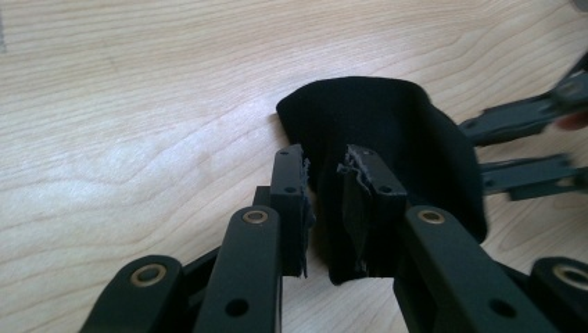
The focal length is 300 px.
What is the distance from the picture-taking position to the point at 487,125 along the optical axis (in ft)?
0.475

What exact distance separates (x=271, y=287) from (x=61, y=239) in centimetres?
10.4

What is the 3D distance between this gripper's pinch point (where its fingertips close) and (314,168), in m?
0.009

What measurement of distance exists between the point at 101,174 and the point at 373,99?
0.371 feet

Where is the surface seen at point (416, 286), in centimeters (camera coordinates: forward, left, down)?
(6.8, -2.8, 2.7)

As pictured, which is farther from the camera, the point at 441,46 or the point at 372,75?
the point at 441,46

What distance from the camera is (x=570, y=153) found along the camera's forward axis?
8.48 inches

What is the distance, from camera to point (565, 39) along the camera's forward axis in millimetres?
238

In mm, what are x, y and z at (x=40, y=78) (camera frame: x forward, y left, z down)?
(120, 102, -36)

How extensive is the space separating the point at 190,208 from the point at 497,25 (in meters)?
0.241

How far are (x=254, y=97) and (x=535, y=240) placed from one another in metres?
0.195

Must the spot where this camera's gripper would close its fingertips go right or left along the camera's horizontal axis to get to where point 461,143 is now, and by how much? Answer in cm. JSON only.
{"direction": "right", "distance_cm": 5.5}

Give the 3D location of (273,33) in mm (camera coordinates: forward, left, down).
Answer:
(157, 11, -69)

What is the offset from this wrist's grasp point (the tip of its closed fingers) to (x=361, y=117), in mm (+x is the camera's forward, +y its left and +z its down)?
(0, -15, -20)

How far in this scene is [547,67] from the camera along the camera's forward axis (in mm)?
224

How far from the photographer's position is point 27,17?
0.123 meters

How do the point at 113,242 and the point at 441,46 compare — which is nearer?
the point at 113,242

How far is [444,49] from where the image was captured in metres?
0.194

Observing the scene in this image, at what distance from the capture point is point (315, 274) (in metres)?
0.142

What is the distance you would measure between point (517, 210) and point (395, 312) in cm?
10.9

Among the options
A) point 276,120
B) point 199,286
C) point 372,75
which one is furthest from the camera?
point 372,75

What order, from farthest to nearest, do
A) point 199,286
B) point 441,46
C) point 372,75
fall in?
point 441,46, point 372,75, point 199,286

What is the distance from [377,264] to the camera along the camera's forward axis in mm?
81

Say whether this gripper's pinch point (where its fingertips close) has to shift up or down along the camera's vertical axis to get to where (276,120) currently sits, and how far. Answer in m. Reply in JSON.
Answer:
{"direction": "up", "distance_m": 0.025}

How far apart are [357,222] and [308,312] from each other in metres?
0.074

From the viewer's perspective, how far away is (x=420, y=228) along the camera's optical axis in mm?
68
